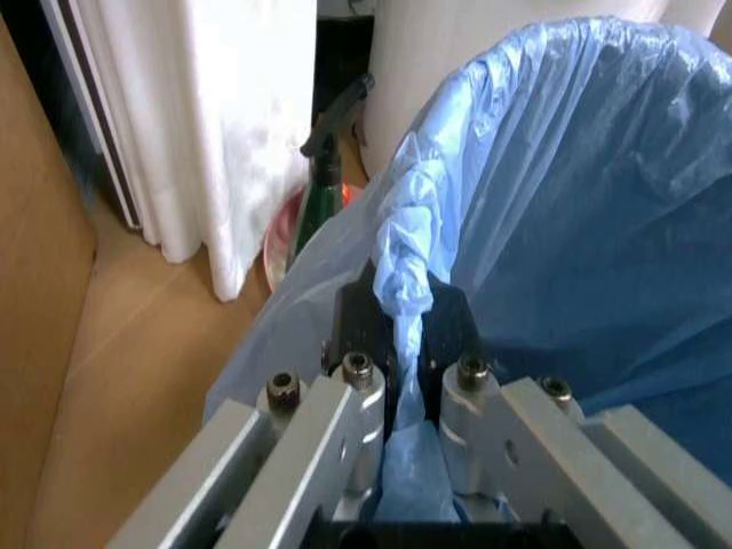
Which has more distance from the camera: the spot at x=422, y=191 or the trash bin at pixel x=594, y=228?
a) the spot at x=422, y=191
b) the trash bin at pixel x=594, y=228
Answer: b
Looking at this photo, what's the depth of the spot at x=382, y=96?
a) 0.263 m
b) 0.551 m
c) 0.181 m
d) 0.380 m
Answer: b
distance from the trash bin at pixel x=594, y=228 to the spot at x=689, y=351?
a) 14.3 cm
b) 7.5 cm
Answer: b
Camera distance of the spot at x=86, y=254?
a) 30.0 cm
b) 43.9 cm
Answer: b
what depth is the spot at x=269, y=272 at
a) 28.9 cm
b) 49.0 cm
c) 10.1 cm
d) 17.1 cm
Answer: b
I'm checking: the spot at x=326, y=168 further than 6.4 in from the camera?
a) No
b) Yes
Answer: b
